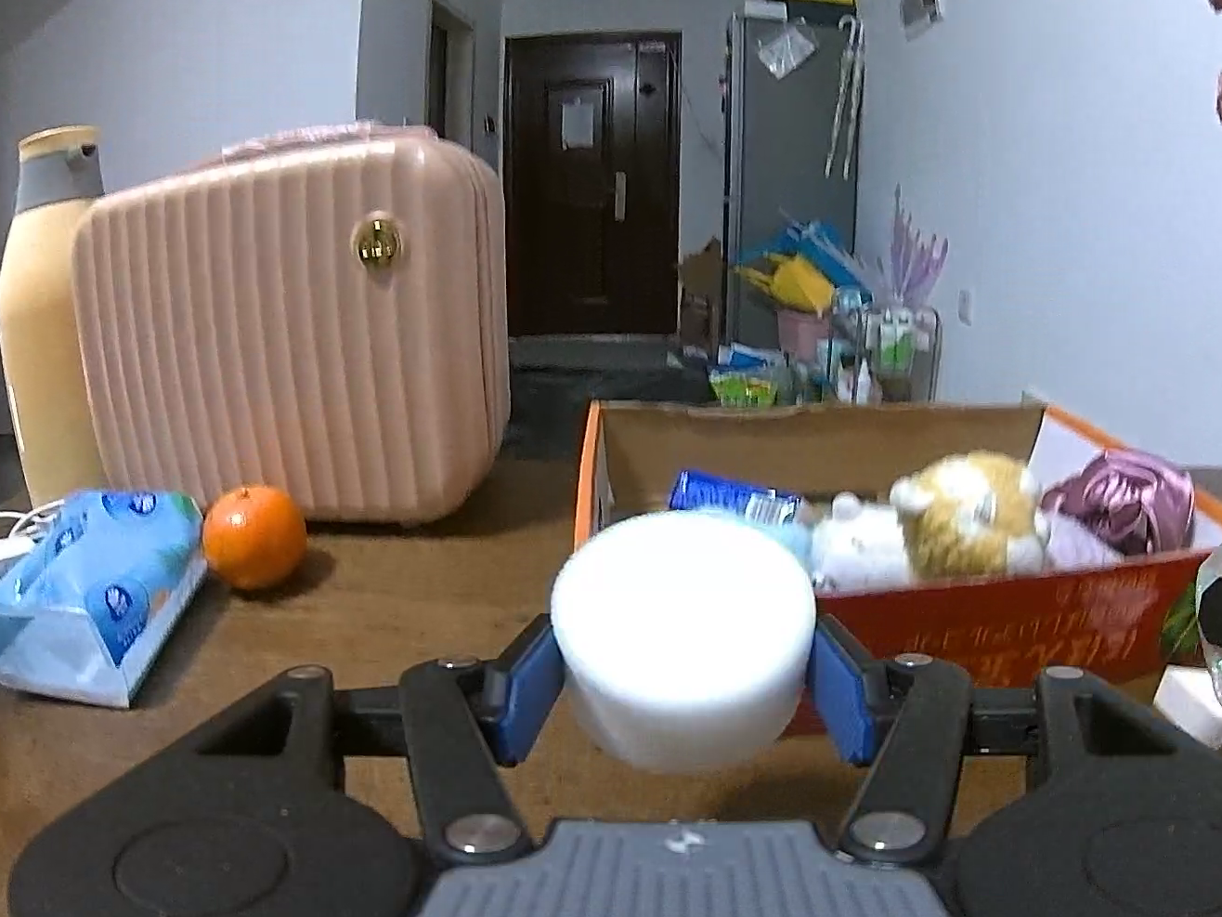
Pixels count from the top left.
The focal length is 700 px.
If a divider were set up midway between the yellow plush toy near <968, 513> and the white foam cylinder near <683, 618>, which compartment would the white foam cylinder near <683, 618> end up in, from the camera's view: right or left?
left
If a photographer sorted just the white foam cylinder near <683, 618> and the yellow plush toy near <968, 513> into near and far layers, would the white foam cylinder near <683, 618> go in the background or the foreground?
the foreground
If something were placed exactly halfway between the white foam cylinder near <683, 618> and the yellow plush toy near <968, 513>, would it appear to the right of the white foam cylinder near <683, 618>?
yes
